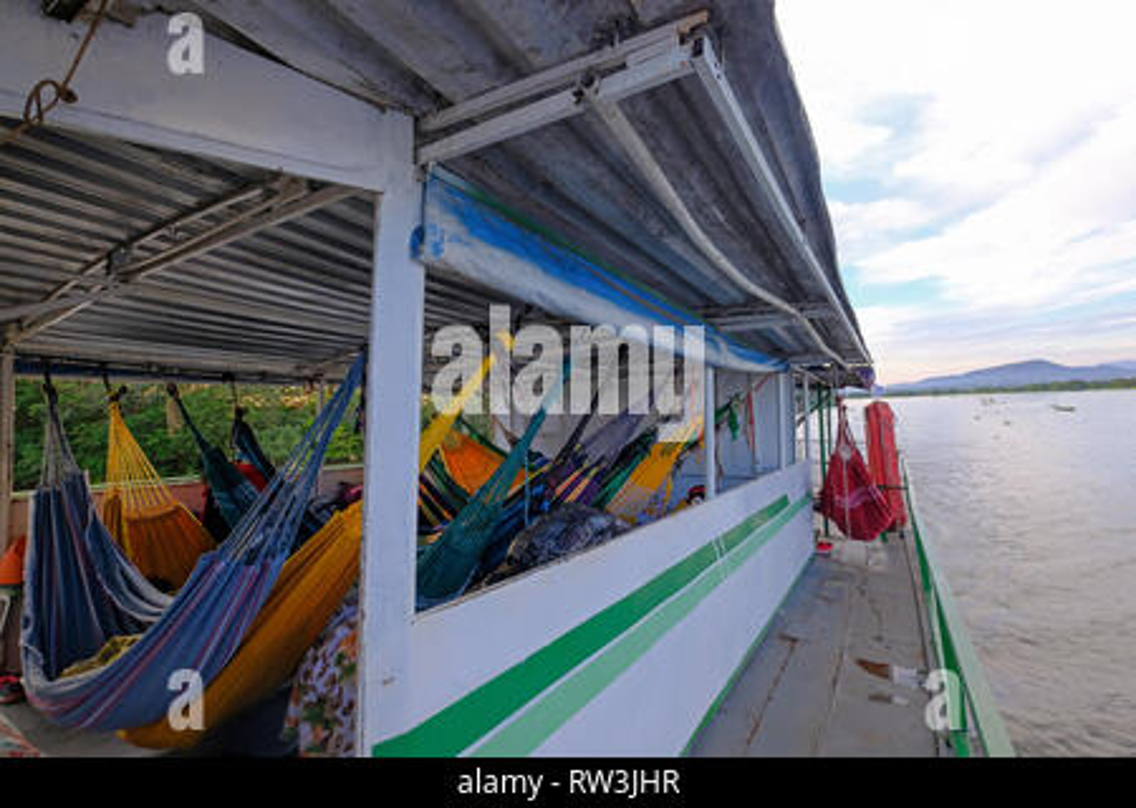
distance camera the white support post seen at x=392, y=463
[feet] Answer in JSON.
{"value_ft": 6.6}
